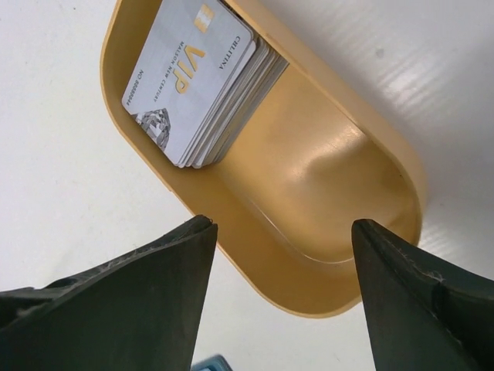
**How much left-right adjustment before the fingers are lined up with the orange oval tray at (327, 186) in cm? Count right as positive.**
2.4

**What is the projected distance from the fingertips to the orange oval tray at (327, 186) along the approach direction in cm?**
3.6

